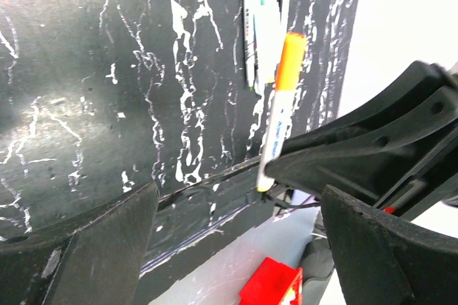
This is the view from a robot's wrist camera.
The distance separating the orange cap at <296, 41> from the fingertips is 8 cm.
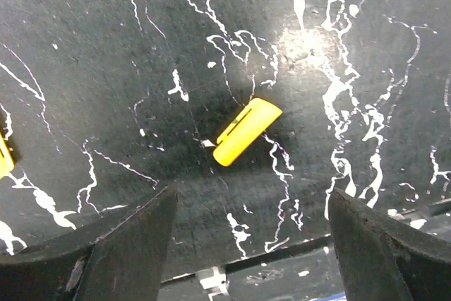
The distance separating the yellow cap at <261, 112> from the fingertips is 4 cm.
